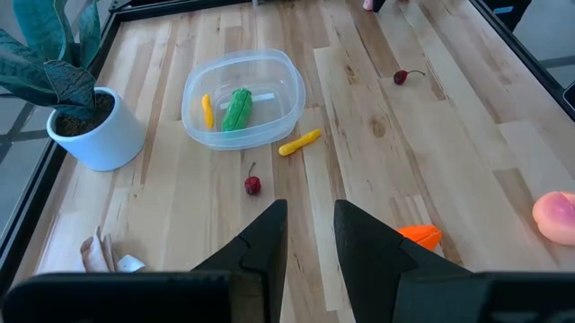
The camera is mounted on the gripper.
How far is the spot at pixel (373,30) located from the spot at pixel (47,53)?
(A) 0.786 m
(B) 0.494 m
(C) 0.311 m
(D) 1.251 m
(B) 0.494 m
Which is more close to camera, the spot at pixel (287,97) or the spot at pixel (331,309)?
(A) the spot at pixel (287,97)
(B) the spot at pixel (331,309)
(B) the spot at pixel (331,309)
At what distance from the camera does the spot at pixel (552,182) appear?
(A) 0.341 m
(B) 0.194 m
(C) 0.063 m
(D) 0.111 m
(A) 0.341 m
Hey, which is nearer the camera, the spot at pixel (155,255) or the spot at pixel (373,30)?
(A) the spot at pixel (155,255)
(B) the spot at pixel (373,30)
(A) the spot at pixel (155,255)
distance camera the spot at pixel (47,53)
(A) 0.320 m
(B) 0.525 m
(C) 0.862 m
(A) 0.320 m
